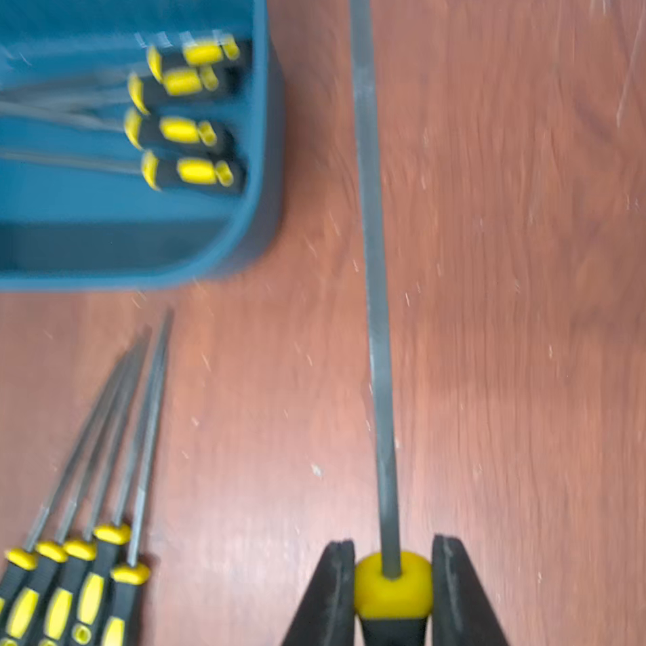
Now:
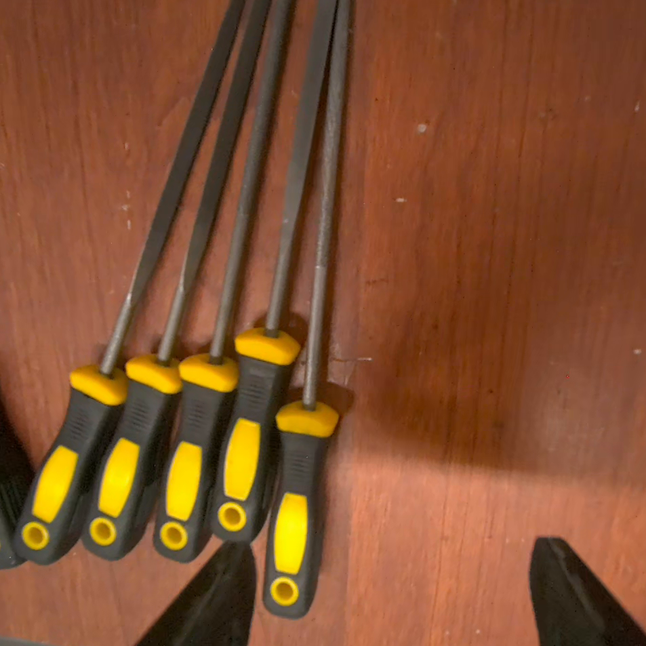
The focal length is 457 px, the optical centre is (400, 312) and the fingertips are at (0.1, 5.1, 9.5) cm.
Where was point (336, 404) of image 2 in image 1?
[150, 565]
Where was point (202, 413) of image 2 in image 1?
[75, 572]
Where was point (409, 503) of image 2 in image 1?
[189, 627]
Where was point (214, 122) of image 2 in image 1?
[101, 420]
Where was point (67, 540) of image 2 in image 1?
out of view
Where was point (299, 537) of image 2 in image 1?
[117, 645]
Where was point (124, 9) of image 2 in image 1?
[66, 370]
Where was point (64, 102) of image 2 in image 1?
[31, 410]
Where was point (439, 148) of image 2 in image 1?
[204, 432]
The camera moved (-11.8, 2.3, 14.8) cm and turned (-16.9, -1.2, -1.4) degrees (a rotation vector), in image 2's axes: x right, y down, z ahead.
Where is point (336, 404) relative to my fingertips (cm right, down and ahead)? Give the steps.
Same point in image 1: (150, 565)
Lens distortion: small
Without the rotation = (150, 565) rotated by (16.9, 1.2, 1.4) degrees = (183, 403)
Shift in x = 183 - 336 = -153 px
Pixels from centre = 183 - 400 = -217 px
Depth = (focal length * move right - pixels from centre * move ahead) / shift = (457 * (-11.8) - (-217) * 14.8) / (-153) = (-5392.6 - (-3211.6)) / (-153) = -2181 / (-153) = 14.3 cm
Right of the camera: about -2.0 cm
Down from the camera: about 2.7 cm
Offset = (right, down, depth) - fingertips = (-2.0, 2.7, 14.3) - (0.1, 5.1, 9.5) = (-2.1, -2.4, 4.8) cm
Would the fingertips close on that exact spot? no
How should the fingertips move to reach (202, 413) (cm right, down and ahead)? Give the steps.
Same point in image 1: (75, 572)
Lens distortion: small, but non-square pixels can throw off triangulation
Estimated depth: about 13.3 cm
Right of the camera: about -5.8 cm
Down from the camera: about 2.7 cm
Offset = (right, down, depth) - fingertips = (-5.8, 2.7, 13.3) - (0.1, 5.1, 9.5) = (-5.9, -2.4, 3.8) cm
Would the fingertips close on that exact spot? no
